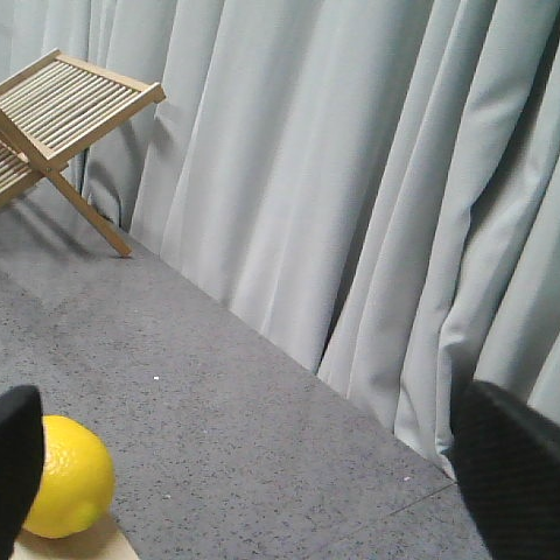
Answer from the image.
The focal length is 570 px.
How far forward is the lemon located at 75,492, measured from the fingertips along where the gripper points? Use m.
0.168 m along the approach axis.
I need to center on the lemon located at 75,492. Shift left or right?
My answer: left.
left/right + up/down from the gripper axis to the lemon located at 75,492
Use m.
Go 0.105 m to the left and 0.167 m down.
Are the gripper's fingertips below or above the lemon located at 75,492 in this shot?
In the shot, the gripper's fingertips are above the lemon located at 75,492.
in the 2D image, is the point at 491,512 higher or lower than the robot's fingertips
In the 2D image, the point at 491,512 appears lower than the robot's fingertips.
